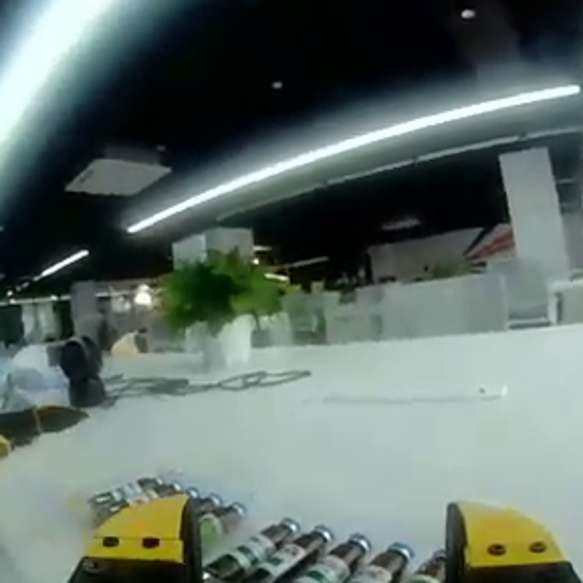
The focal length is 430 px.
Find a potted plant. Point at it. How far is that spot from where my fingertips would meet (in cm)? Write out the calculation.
Where the fingertips would meet: pixel (373, 475), depth ≈ 12.8 cm
Potted plant: pixel (214, 297), depth ≈ 104.5 cm
Forward = object depth - fingertip depth = 104.5 - 12.8 = 91.7 cm
Right of the fingertips ≈ -32.3 cm
Down from the fingertips ≈ -6.4 cm
Distance = sqrt(forward^2 + right^2 + down^2) = sqrt(91.7^2 + (-32.3)^2 + (-6.4)^2) = 97.4 cm
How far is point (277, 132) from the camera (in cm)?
394.4
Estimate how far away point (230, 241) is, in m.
5.798
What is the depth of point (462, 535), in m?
0.085
